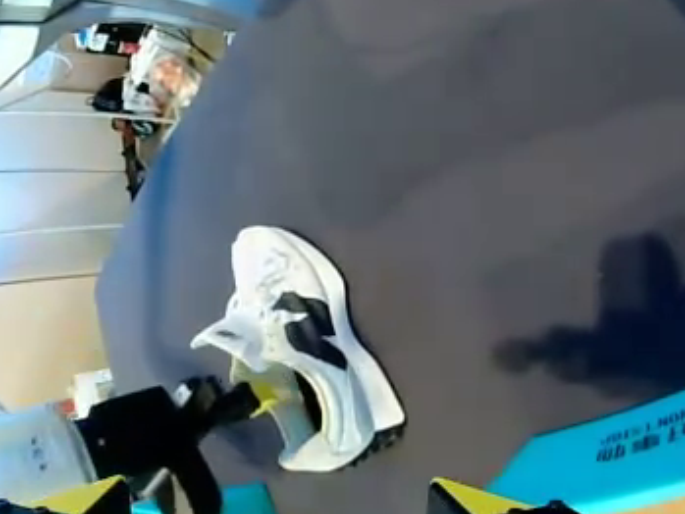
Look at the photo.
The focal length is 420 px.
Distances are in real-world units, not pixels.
Q: How far is point (169,197) to point (295,36)? Roughly is fine.
A: about 39 cm
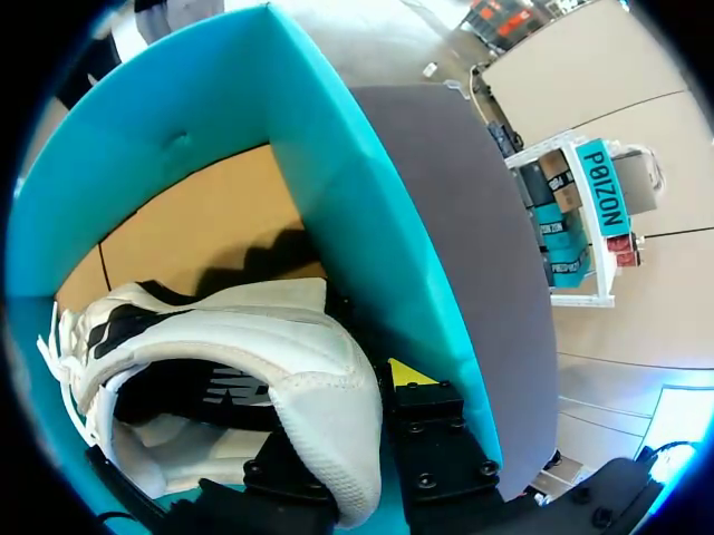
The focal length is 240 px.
Q: How far is point (519,373) to point (363,294)? Roughly is fine.
A: about 31 cm
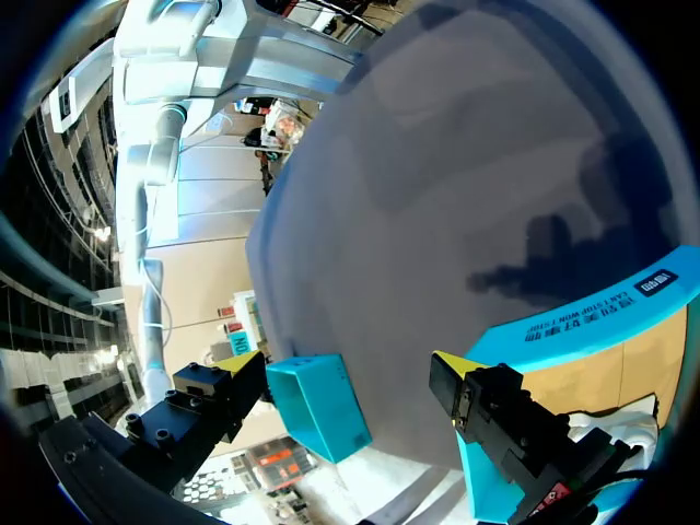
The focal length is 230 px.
Q: How far is point (313,133) to point (439,457)? Roughly is fine.
A: about 90 cm
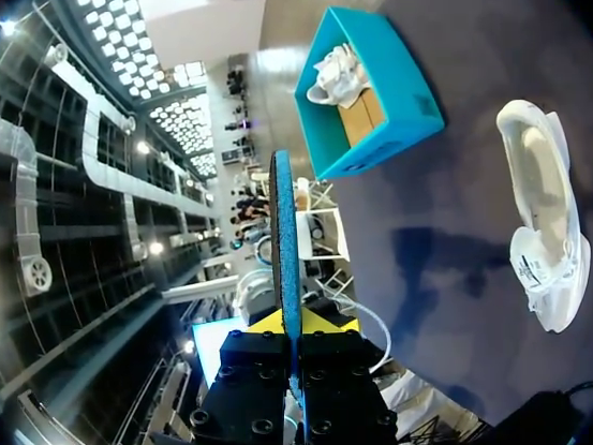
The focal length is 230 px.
Q: How far is point (106,266) to point (187,344)? Roughly is fine.
A: about 377 cm
